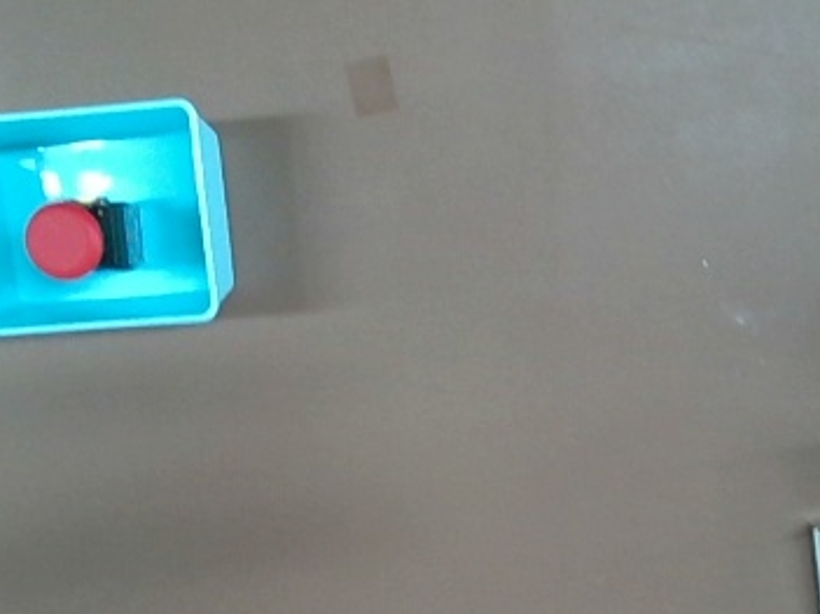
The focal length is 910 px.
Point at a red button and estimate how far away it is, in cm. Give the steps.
Location: (64, 239)
Edge pixels: (26, 241), (103, 241)
Apparent size = 103 − 26 = 77 px
Real size ≈ 3.8 cm
Depth = focal length × real size ÷ apparent size = 910 × 3.8 ÷ 77 = 44.9 cm
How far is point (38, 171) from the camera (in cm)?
51.4
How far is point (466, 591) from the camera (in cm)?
56.0
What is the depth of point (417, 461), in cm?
54.3
